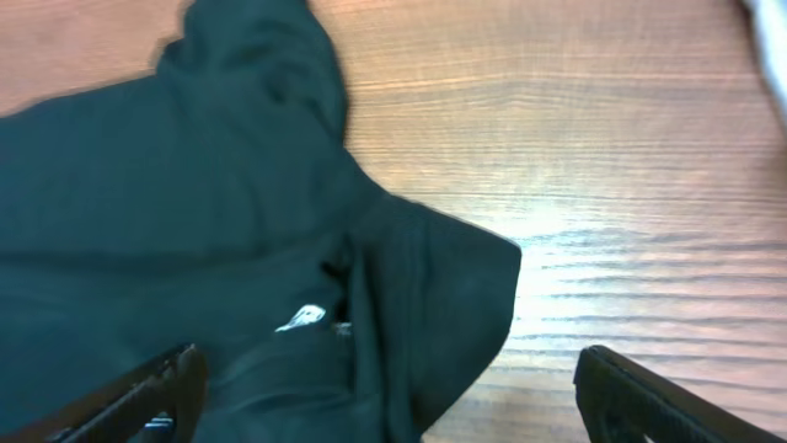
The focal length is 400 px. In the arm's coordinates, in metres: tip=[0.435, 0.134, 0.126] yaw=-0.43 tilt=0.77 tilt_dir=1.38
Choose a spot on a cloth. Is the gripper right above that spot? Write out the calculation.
Cloth: at (203, 229)
Spot straight below the gripper: (444, 358)
Error right in the picture ≈ -0.169 m
Error up in the picture ≈ 0.084 m
Picture right, in the arm's axes = (cos(yaw), sin(yaw)) = (cos(-0.43), sin(-0.43)) = (0.909, -0.417)
Picture up, in the arm's axes = (-sin(yaw), cos(yaw)) = (0.417, 0.909)
Move = error right × picture right + error up × picture up = -0.169 × (0.909, -0.417) + 0.084 × (0.417, 0.909) = (-0.119, 0.147) m
Target = tip + move = (0.435, 0.134) + (-0.119, 0.147) = (0.316, 0.281) m
Length of the move = √((-0.119)² + 0.147²) = 0.189 m
Lined up (within 0.02 m)? 0.189 ≥ 0.02, so no
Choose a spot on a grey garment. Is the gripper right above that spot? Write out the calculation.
Grey garment: at (766, 28)
Spot straight below the gripper: (444, 358)
Error right in the picture ≈ 0.185 m
Error up in the picture ≈ 0.175 m
Picture right, in the arm's axes = (cos(yaw), sin(yaw)) = (cos(-0.43), sin(-0.43)) = (0.909, -0.417)
Picture up, in the arm's axes = (-sin(yaw), cos(yaw)) = (0.417, 0.909)
Move = error right × picture right + error up × picture up = 0.185 × (0.909, -0.417) + 0.175 × (0.417, 0.909) = (0.241, 0.082) m
Target = tip + move = (0.435, 0.134) + (0.241, 0.082) = (0.676, 0.216) m
Length of the move = √(0.241² + 0.082²) = 0.255 m
Lined up (within 0.02 m)? 0.255 ≥ 0.02, so no
